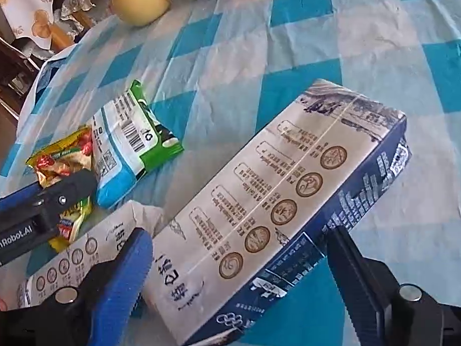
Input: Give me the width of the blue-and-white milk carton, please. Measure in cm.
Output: 6.0 cm
